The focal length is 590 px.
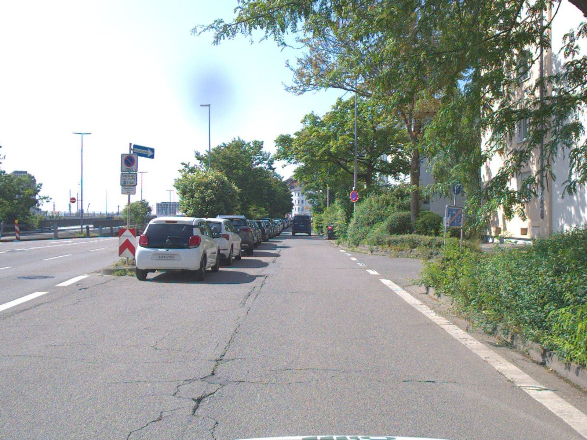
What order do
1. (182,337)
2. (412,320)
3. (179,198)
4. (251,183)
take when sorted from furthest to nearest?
(251,183) → (179,198) → (412,320) → (182,337)

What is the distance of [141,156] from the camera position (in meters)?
16.9

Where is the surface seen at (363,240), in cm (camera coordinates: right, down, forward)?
(352, 99, 2979)

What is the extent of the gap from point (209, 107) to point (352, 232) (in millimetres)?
21597

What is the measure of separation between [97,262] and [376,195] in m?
17.5

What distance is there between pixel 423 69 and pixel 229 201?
22895mm

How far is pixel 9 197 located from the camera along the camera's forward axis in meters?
63.4

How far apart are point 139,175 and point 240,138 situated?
127ft

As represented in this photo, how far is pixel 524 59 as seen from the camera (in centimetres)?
802

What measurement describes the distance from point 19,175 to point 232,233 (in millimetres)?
61766

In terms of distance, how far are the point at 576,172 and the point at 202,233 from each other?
996cm

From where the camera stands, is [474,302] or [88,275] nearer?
[474,302]

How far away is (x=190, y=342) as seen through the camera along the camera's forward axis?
7.39m

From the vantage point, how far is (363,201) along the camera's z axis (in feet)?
111

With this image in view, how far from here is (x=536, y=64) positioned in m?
8.18

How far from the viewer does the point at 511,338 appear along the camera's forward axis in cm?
749

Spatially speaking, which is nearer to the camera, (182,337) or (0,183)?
(182,337)

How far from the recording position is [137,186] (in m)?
16.7

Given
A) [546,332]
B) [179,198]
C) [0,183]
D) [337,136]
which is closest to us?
[546,332]

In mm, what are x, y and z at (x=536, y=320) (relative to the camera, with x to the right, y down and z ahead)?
(2874, 1137, 6912)

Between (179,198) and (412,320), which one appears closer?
(412,320)

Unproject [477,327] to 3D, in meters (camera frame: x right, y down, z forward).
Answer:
(2.30, 1.29, 7.32)

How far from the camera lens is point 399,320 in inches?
349
